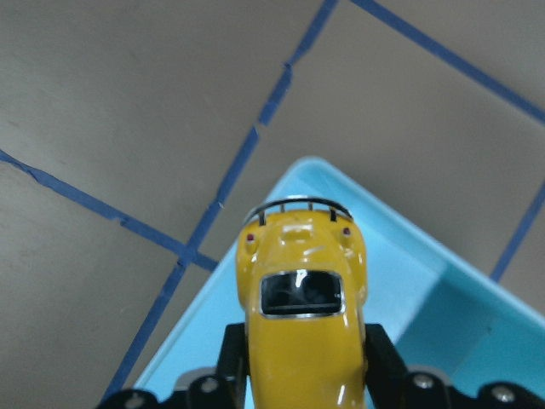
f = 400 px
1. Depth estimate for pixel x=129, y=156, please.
303 millimeters
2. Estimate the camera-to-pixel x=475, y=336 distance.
335 millimeters
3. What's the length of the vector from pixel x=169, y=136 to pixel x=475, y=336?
302 millimeters
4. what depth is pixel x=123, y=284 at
313 millimeters
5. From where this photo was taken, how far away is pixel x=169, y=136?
303 millimeters
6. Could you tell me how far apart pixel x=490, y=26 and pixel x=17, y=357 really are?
457 millimeters
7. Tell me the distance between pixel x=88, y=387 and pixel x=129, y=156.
191 millimeters
